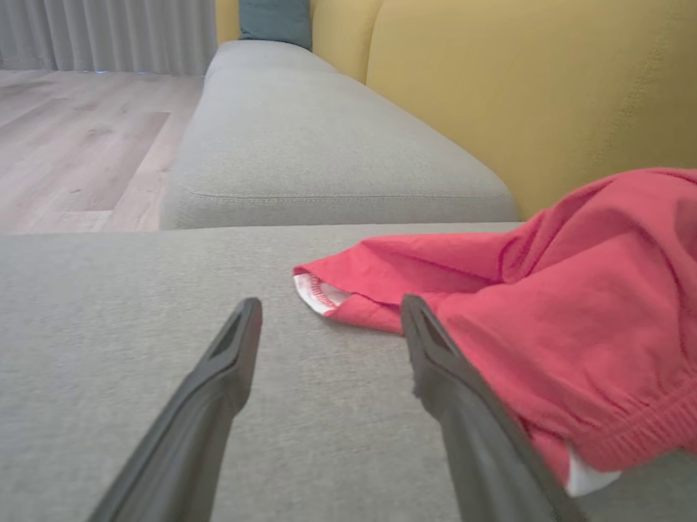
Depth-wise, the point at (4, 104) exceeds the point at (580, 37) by 129.1 cm.
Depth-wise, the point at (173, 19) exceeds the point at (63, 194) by 173.7 cm.
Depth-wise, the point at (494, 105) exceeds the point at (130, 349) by 52.3 cm.
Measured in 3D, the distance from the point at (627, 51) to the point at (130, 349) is 64.9 cm.
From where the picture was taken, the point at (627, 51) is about 47.4 cm away.
